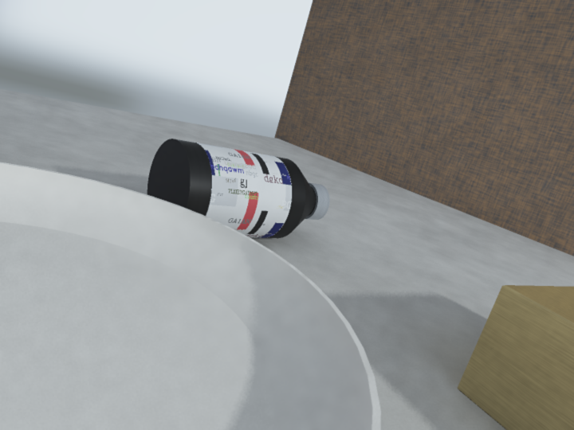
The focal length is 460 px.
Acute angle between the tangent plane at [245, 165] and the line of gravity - 55 degrees
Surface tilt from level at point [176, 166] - 90 degrees
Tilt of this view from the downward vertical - 76 degrees
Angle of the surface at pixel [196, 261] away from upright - 61 degrees
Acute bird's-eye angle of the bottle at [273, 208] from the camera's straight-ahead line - 49 degrees
